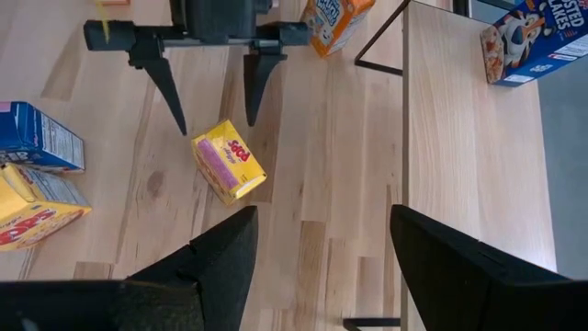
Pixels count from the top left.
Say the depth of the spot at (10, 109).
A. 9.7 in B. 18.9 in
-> A. 9.7 in
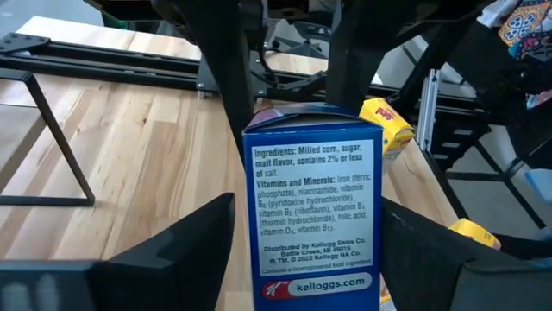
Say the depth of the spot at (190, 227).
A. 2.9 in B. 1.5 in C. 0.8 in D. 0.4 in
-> A. 2.9 in
